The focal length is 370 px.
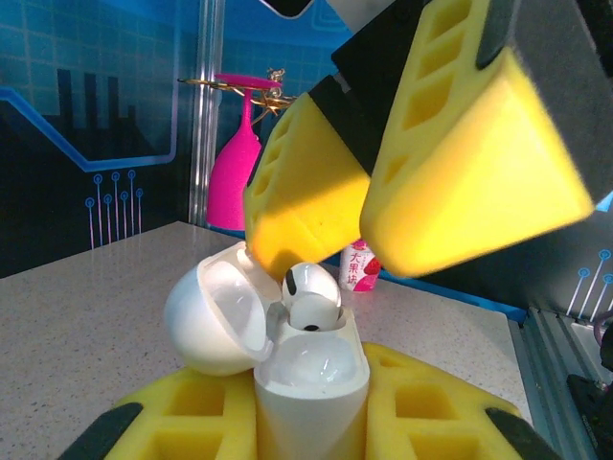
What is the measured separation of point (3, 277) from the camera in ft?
1.755

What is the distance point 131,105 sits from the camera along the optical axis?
674 mm

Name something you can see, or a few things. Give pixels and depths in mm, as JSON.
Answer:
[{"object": "white charging case", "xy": [311, 384], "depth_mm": 61}]

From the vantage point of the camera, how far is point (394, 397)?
0.065m

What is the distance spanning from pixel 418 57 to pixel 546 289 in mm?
729

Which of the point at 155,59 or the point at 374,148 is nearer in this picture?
the point at 374,148

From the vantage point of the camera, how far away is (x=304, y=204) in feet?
0.393

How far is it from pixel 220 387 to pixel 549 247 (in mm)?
728

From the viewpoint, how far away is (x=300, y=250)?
0.381ft

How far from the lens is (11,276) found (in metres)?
0.540

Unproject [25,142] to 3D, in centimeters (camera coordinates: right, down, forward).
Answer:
(-39.8, -12.3, 52.2)

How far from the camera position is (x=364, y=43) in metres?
0.125

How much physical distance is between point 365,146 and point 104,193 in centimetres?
65.2

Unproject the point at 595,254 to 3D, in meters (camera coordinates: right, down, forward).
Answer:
(0.488, 0.042, 0.623)

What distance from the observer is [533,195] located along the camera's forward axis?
0.205ft

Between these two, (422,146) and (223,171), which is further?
(223,171)

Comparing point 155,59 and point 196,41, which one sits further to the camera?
point 196,41

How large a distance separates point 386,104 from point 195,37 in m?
0.779
